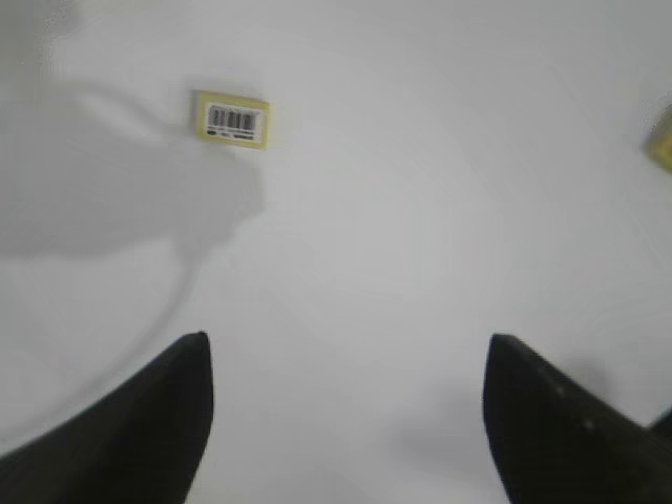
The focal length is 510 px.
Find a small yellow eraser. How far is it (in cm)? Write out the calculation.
Location: (227, 120)
Endpoints: (195, 115), (268, 125)
Size in the image = √((268 - 195)² + (125 - 115)²) = 74 px
Real size ≈ 3.3 cm
Depth = focal length × real size / size in the image = 510 × 3.3 / 74 = 22.7 cm
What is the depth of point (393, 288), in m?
0.269
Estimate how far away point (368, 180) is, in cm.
25.9
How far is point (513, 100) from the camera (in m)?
0.264
